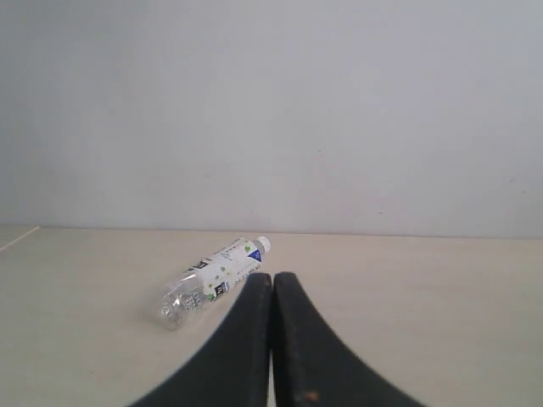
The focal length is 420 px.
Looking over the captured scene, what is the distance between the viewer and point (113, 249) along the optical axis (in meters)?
0.87

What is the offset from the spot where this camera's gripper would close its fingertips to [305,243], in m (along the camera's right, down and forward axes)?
(0.065, 0.072, 0.648)

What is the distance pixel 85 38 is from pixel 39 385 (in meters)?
0.56

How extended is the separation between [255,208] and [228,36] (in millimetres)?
318

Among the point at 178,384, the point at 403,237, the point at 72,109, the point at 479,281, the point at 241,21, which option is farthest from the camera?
the point at 72,109

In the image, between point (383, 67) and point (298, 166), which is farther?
point (298, 166)

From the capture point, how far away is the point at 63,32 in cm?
76.1

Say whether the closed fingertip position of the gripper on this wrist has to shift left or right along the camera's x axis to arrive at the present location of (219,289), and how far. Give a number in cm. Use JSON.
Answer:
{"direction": "left", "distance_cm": 7.6}

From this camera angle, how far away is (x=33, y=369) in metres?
0.58

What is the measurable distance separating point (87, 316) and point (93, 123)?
379mm

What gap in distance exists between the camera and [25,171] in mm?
965

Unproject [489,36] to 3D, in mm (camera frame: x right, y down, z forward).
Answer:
(292, -202, 562)

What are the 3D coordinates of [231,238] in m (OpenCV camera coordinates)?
(-0.078, 0.102, 0.833)

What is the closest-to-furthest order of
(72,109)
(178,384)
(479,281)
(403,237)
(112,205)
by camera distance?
(178,384) → (479,281) → (403,237) → (72,109) → (112,205)

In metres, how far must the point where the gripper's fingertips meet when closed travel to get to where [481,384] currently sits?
0.43

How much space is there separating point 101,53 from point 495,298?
2.434 ft

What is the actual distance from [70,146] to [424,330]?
29.81 inches

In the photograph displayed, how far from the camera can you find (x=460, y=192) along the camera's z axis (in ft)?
2.21

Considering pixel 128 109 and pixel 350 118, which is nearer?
pixel 350 118

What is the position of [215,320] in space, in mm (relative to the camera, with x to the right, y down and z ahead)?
(-79, 193, 610)

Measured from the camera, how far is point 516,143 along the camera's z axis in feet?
2.02

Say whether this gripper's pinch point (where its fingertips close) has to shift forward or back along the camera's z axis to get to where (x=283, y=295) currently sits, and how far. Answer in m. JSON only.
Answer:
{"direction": "back", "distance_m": 0.020}

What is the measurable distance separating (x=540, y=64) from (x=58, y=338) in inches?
30.73

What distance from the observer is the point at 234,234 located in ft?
2.79

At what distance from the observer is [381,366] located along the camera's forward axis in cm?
48.5

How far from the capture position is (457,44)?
0.58m
